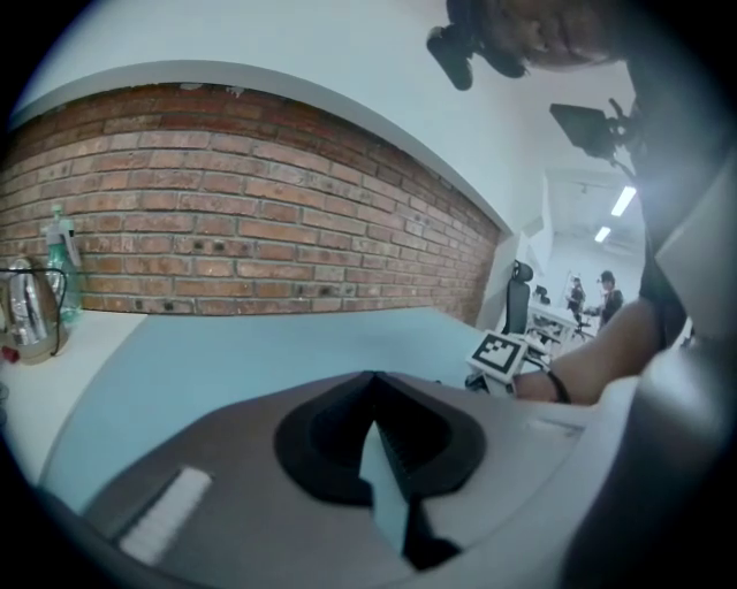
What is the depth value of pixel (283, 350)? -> 0.385 metres
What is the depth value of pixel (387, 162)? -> 0.579 metres
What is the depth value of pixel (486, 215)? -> 1.106 metres
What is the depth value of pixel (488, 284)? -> 1.448 metres
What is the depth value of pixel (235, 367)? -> 0.289 metres
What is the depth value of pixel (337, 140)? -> 0.460 metres
